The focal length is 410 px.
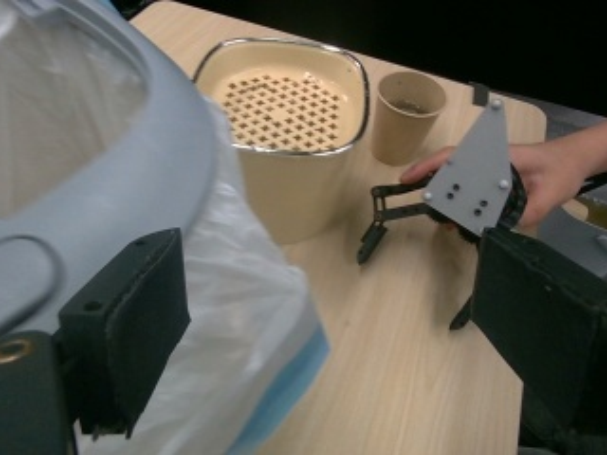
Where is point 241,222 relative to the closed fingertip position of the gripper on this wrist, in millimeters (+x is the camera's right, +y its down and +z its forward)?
(-25, -9, 16)

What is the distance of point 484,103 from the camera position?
555 mm

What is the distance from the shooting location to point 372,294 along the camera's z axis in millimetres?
378

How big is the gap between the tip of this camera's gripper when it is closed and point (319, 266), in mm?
278

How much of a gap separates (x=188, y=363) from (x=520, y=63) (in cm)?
142.5

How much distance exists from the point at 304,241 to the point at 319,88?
14.5cm

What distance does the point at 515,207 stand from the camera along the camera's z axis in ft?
0.987

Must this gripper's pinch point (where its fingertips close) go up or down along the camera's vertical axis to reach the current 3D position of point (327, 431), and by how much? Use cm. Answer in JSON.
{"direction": "down", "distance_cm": 14.6}

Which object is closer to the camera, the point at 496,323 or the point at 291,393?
the point at 496,323

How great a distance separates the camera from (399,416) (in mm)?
320

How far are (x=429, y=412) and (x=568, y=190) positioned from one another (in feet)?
0.695

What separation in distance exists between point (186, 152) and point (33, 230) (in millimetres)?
47

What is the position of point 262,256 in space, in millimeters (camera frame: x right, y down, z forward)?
(-13, 9, 132)

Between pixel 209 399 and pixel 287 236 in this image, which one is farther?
pixel 287 236

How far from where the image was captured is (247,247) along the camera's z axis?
129 mm

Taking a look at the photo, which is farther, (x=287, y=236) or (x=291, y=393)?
(x=287, y=236)

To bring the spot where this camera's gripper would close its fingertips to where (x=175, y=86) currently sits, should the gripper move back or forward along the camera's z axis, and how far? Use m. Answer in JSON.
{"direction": "forward", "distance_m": 0.026}

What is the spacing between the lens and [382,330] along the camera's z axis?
359 millimetres

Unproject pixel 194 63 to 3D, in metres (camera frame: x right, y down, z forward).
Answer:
(-0.149, -0.223, 0.553)

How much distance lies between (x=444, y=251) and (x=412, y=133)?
0.127m

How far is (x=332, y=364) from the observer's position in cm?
33.8

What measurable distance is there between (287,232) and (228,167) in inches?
9.70

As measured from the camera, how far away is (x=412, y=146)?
45.3 centimetres

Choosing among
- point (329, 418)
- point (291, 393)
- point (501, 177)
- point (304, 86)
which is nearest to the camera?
point (291, 393)

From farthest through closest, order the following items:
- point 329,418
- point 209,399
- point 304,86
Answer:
point 304,86
point 329,418
point 209,399

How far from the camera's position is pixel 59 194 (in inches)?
4.23

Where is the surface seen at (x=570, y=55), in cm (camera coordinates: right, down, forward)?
(77.3, -49.9, 121.6)
